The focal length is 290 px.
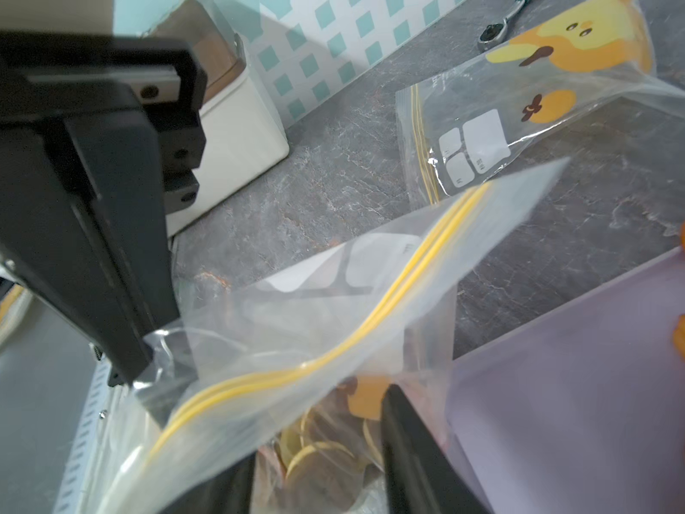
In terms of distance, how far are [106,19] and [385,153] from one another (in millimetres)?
321

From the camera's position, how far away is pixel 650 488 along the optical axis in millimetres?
155

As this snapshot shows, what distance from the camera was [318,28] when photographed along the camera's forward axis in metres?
0.506

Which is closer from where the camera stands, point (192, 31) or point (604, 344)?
point (604, 344)

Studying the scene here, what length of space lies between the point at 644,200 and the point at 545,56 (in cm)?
13.3

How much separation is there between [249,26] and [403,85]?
0.931 ft

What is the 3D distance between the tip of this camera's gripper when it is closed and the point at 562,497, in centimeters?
15.5

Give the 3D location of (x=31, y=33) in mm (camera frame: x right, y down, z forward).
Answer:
(-83, -56, 68)

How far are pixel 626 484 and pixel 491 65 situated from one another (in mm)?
311

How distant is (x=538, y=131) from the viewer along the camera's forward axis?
232 millimetres

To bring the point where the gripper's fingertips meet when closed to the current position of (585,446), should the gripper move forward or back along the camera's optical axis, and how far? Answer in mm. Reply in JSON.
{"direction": "forward", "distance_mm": 74}

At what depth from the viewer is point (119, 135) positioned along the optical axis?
0.074 m

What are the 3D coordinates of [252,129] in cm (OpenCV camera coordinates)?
(-13.3, -17.5, 40.7)

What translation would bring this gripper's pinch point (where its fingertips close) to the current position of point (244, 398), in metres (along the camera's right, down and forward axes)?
(-0.016, -0.016, -0.026)

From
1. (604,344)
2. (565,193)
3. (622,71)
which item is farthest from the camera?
(565,193)

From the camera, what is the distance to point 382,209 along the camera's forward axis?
321mm

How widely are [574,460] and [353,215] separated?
0.817 ft

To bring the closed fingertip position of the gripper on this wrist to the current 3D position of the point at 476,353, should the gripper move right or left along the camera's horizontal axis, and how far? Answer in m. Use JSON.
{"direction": "right", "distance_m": 0.098}

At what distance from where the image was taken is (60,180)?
0.217ft

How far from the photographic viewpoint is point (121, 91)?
7.8 cm

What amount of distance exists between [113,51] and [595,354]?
270 millimetres

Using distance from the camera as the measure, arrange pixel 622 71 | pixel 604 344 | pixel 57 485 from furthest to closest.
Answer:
pixel 57 485 > pixel 622 71 > pixel 604 344

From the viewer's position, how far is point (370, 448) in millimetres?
106

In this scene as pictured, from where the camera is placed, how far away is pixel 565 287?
0.214 meters

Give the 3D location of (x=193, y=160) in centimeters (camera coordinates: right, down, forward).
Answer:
(-6.8, -4.1, 12.3)

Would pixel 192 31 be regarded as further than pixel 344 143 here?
No

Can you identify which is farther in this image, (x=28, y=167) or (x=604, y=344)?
(x=604, y=344)
